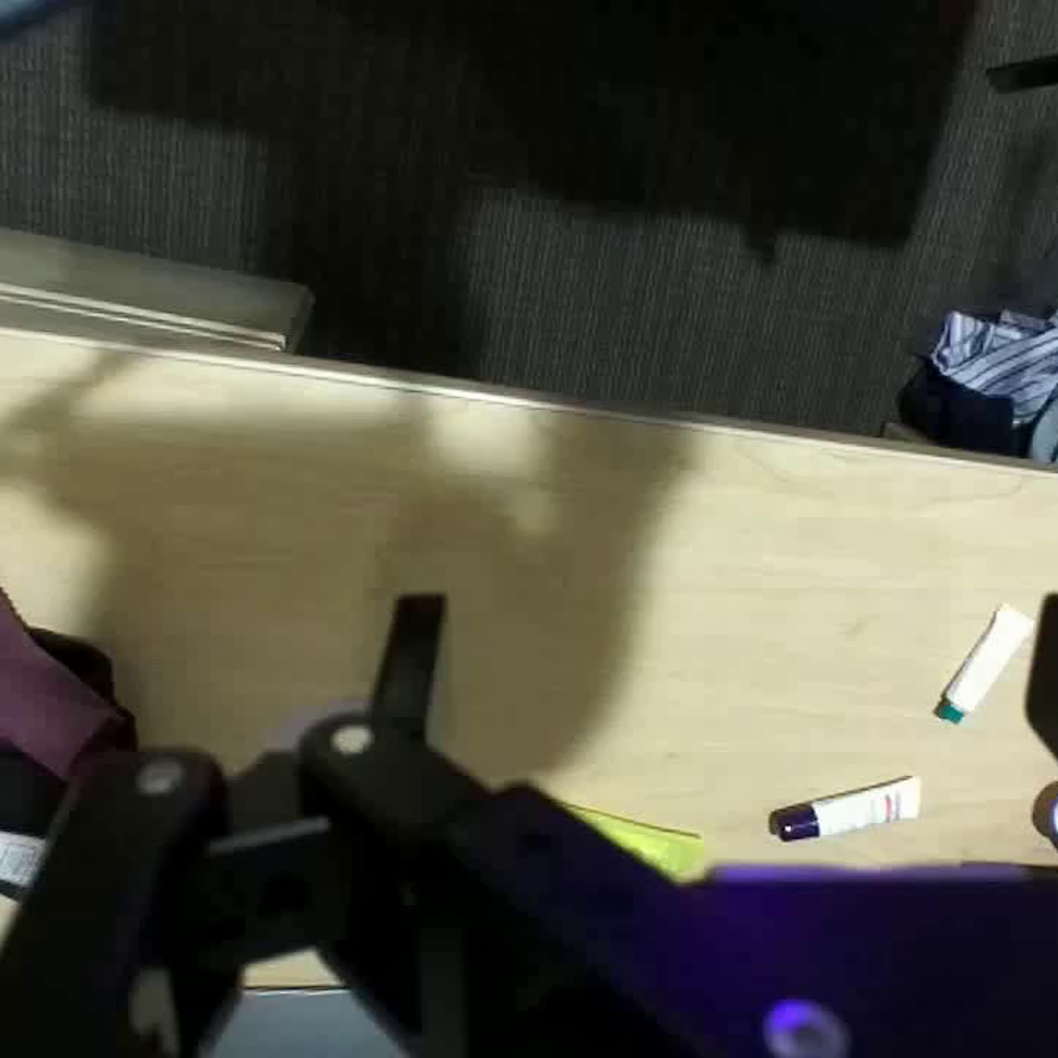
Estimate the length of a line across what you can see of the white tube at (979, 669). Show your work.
Real size ~ 7.0 cm
Edges: (944, 719), (1019, 613)
Size in the image = sqrt((1019 - 944)**2 + (719 - 613)**2) = 130 px
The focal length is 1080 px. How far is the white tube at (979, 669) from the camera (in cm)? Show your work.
Depth = focal length * real size / size in the image = 1080 * 7.0 / 130 = 58.2 cm
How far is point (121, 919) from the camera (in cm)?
8.8
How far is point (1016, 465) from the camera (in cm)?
55.6
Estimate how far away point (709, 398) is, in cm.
135.0
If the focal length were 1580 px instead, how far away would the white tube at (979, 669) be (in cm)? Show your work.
Depth = focal length * real size / size in the image = 1580 * 7.0 / 130 = 85.1 cm
